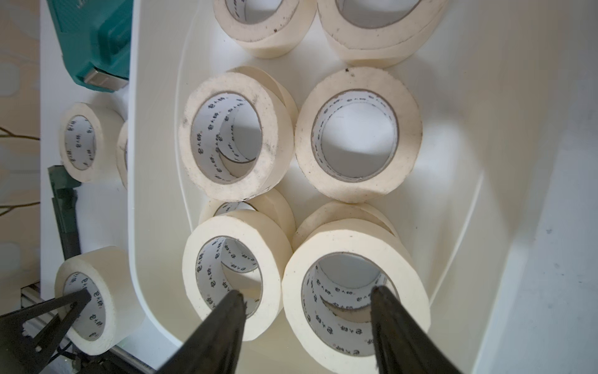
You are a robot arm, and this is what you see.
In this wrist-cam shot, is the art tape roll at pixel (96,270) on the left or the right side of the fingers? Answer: Left.
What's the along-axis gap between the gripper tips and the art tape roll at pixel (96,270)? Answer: 12.7 cm.
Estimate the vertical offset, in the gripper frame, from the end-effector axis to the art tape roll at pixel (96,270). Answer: Down: 12.4 cm.
